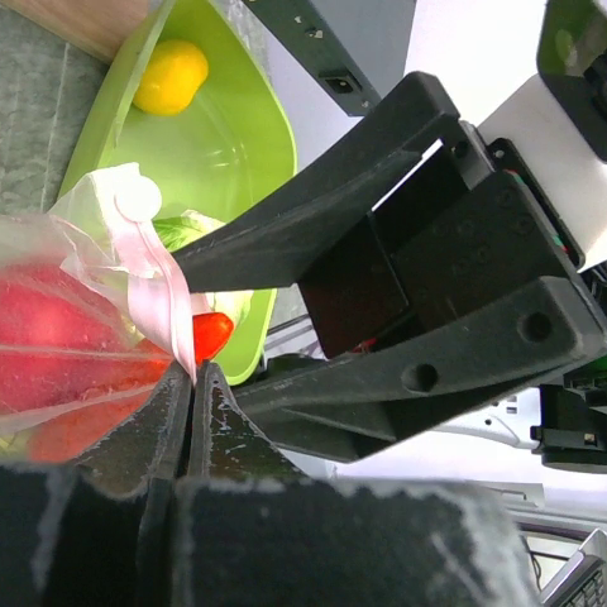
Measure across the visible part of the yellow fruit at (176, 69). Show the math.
Real span ≈ 8.2 cm
Edge pixels: (159, 114), (188, 42)
Span in the image = √((188 − 159)² + (114 − 42)²) = 78 px
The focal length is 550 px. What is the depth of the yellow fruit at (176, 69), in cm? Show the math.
Depth = focal length × real span ÷ span in the image = 550 × 8.2 ÷ 78 = 57.8 cm
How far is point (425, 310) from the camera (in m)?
0.17
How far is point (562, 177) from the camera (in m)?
0.15
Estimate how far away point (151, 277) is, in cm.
16.1
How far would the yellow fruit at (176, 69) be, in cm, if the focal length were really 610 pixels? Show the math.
Depth = focal length × real span ÷ span in the image = 610 × 8.2 ÷ 78 = 64.1 cm
